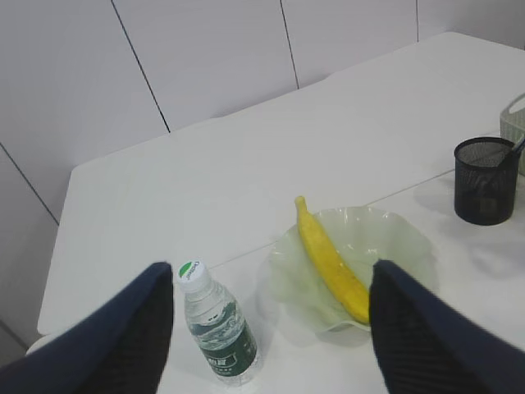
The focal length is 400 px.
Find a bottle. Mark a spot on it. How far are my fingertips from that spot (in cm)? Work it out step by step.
Where the fingertips would meet: pixel (270, 290), depth ≈ 12.0 cm
Bottle: pixel (216, 322), depth ≈ 42.4 cm
Forward = object depth - fingertip depth = 42.4 - 12.0 = 30.4 cm
Right of the fingertips ≈ -5.2 cm
Down from the fingertips ≈ 11.2 cm
Distance = sqrt(forward^2 + right^2 + down^2) = sqrt(30.4^2 + (-5.2)^2 + 11.2^2) = 32.8 cm
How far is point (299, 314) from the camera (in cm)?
54.2
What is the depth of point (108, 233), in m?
0.81
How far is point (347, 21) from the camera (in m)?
1.12
